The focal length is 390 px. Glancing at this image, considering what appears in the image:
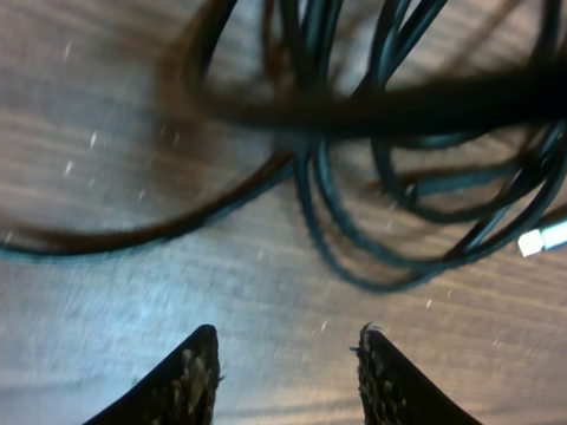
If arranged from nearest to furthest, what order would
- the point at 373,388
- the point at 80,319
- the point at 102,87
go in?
the point at 373,388
the point at 102,87
the point at 80,319

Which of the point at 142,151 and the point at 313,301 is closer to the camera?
the point at 142,151

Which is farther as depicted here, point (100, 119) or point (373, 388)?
point (100, 119)

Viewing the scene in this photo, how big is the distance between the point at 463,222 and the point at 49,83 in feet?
0.450

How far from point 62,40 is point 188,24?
3.2 centimetres

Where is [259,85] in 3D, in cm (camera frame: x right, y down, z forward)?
(-0.7, -3.6, 11.0)

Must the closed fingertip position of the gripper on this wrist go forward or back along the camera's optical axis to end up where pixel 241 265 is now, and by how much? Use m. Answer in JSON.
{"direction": "forward", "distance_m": 0.033}

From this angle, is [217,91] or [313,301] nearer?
[217,91]

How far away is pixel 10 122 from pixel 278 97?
0.072 m

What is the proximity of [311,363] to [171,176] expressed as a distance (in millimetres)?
87

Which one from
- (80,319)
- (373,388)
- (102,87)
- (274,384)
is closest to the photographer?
(373,388)

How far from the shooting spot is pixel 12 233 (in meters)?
0.112

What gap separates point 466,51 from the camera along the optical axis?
117mm

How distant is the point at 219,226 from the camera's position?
0.400 ft

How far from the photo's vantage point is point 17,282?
117mm

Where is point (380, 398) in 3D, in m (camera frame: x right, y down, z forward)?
(0.019, 0.036, 0.074)

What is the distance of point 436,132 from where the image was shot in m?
0.124

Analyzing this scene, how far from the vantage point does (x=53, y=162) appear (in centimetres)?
10.7

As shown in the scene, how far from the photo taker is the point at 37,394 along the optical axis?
130 millimetres

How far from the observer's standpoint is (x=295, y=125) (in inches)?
4.56

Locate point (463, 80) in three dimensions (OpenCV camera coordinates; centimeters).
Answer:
(5.7, -4.2, 12.0)

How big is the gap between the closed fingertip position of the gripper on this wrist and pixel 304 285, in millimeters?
41

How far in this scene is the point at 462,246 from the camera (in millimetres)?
141

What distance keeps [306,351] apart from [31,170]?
0.354ft

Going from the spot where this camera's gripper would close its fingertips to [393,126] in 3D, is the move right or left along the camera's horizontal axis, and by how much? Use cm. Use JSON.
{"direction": "right", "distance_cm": 3.3}

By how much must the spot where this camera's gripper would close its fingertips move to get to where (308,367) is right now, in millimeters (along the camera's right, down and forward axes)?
(8, 26, 52)
